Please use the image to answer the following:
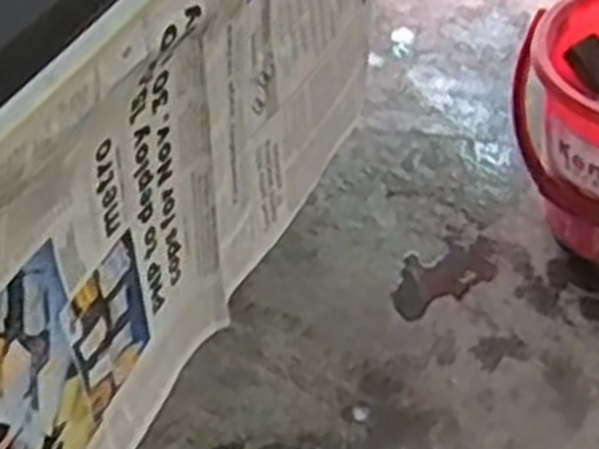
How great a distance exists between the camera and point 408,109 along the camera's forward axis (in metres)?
1.32

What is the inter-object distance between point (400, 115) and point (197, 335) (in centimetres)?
70.2

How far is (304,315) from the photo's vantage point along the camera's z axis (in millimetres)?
1096

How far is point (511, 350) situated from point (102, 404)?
22.39 inches

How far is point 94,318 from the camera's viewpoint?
0.54 metres

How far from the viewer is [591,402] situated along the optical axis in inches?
38.87

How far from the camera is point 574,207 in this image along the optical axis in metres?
1.04

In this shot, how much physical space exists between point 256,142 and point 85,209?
7.94 inches

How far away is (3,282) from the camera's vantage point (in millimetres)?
456

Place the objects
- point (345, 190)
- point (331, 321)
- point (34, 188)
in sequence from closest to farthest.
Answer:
point (34, 188), point (331, 321), point (345, 190)

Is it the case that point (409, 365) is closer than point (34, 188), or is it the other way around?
point (34, 188)

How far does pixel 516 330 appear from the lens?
1.06 metres

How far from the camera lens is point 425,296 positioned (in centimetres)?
110.3

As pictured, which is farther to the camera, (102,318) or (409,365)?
(409,365)

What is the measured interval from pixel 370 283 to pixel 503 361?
6.78 inches

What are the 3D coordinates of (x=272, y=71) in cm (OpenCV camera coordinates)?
(-1.7, -9.7, 67.0)

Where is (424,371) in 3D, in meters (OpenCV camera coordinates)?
(0.124, 0.147, 1.035)

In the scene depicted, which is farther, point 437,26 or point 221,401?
point 437,26

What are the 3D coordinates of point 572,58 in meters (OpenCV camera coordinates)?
(0.286, -0.174, 1.087)

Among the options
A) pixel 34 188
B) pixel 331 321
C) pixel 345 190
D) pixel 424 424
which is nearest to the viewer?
pixel 34 188

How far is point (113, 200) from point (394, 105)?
2.800ft

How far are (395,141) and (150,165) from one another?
0.77 metres

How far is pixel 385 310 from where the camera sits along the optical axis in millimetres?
1094
